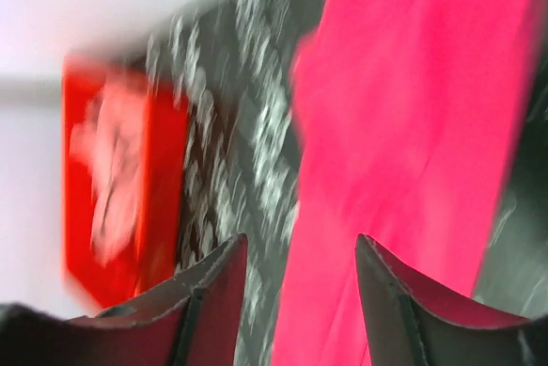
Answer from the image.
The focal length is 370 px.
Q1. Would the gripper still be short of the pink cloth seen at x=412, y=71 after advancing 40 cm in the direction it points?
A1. No

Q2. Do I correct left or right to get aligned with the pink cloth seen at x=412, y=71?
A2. right

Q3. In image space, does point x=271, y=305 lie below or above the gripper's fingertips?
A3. Below

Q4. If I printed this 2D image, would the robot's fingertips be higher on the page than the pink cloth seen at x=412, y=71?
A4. No

